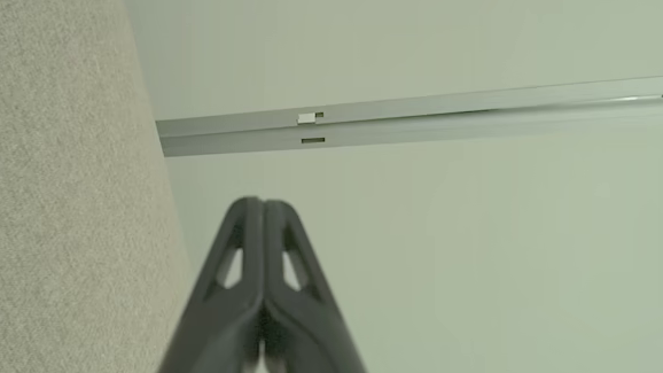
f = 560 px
Input: Estimate the distance from the camera to the point at x=68, y=148.
A. 27.6 centimeters B. 19.0 centimeters C. 13.1 centimeters D. 39.9 centimeters
Output: A. 27.6 centimeters
Input: Which of these two is further from the camera: the point at x=493, y=88, the point at x=642, y=210?
A. the point at x=642, y=210 B. the point at x=493, y=88
Output: A. the point at x=642, y=210
Input: Estimate the extra distance from the camera to the point at x=422, y=4 compared with the point at x=78, y=214.
A. 24.1 centimeters B. 80.8 centimeters C. 44.1 centimeters
Output: C. 44.1 centimeters
